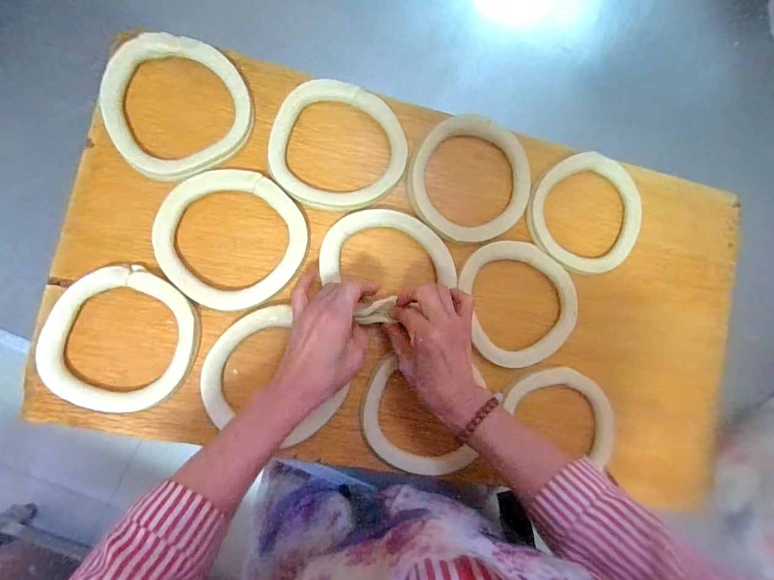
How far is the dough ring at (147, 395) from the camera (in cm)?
39.5
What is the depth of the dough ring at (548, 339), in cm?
45.7
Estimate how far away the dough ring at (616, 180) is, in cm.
47.7
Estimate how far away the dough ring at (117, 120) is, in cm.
41.1
